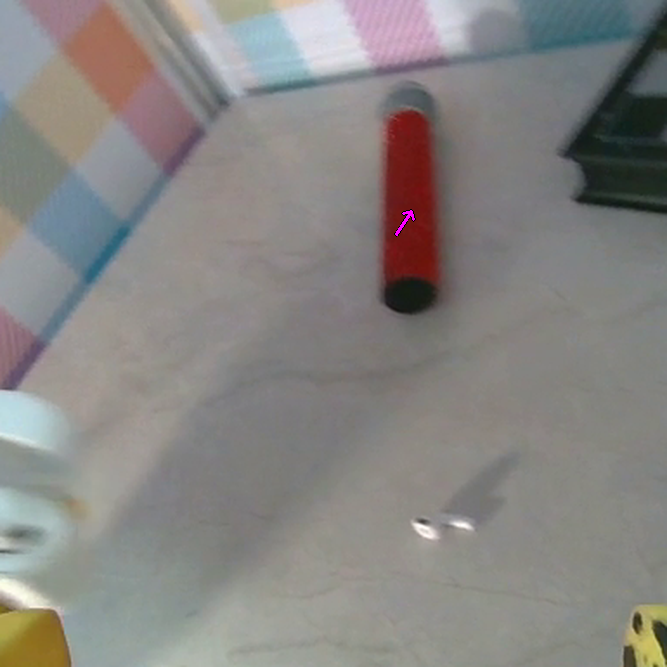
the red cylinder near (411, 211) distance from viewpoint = 487mm
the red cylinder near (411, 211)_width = 39mm
